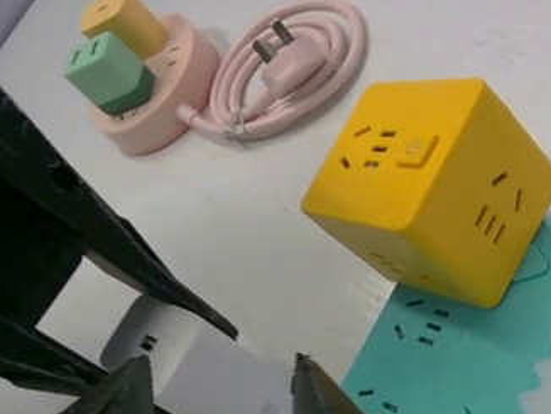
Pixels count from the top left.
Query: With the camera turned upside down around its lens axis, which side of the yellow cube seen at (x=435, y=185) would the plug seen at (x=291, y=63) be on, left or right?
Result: Right.
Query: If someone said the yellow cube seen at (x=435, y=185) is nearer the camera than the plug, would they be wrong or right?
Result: Right.
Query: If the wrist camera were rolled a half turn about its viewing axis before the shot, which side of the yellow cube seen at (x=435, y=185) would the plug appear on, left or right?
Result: Right.
